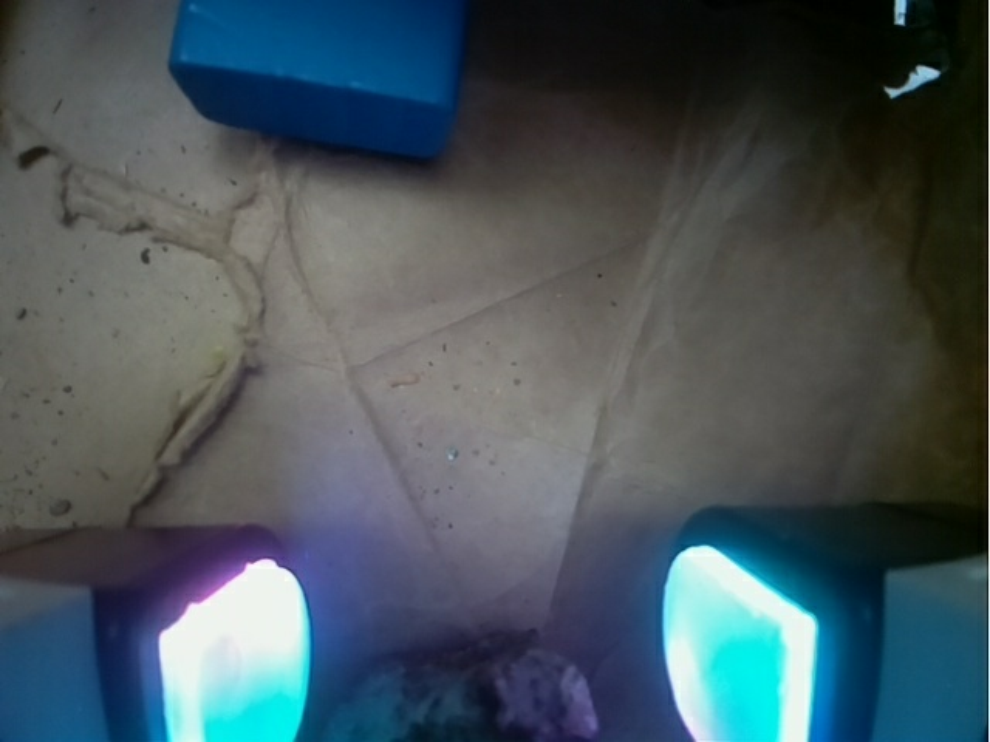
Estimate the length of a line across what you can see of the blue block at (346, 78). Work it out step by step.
Actual size ~ 2.9 cm
Opposite edges: (175, 78), (458, 78)
Size in pixels = 458 - 175 = 283 px
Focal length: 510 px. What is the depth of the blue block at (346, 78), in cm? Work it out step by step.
Distance from the camera = focal length * actual size / size in pixels = 510 * 2.9 / 283 = 5.2 cm
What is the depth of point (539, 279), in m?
0.077
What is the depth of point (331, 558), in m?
0.072
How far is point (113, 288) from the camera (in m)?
0.064
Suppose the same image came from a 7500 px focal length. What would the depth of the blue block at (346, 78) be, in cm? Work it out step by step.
Distance from the camera = focal length * actual size / size in pixels = 7500 * 2.9 / 283 = 76.9 cm
